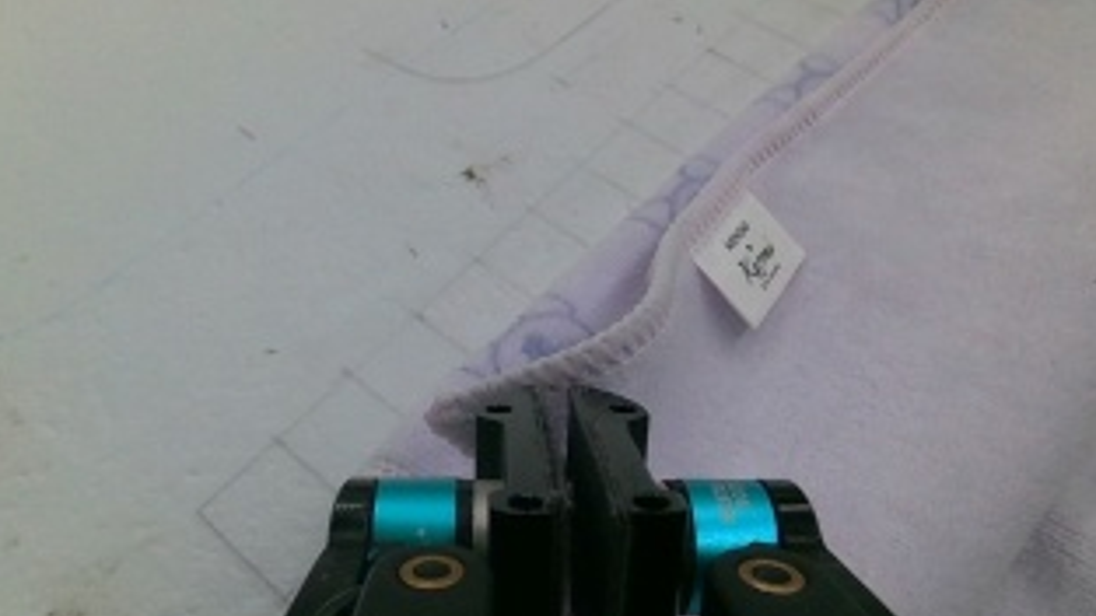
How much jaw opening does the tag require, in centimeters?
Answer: Somewhere near 2.2 centimeters.
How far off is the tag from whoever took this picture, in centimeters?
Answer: The depth is 16.6 centimeters.
